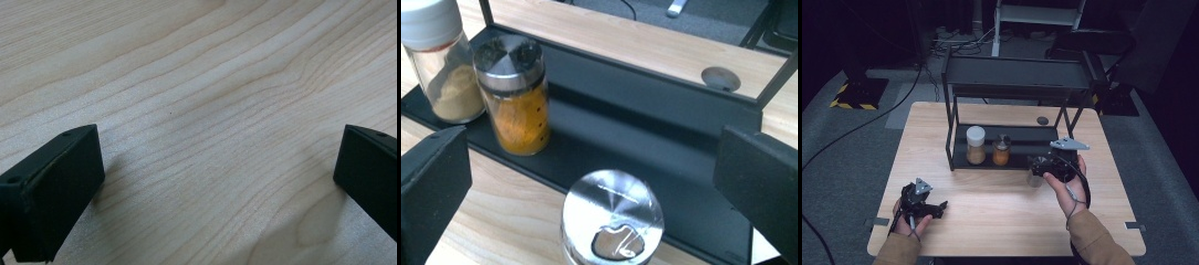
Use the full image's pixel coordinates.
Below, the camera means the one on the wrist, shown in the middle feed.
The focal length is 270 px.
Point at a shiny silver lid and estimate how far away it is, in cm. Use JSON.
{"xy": [612, 222], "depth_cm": 13.0}
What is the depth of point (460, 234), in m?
0.23
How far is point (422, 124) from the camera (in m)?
0.29
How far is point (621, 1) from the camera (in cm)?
178.7
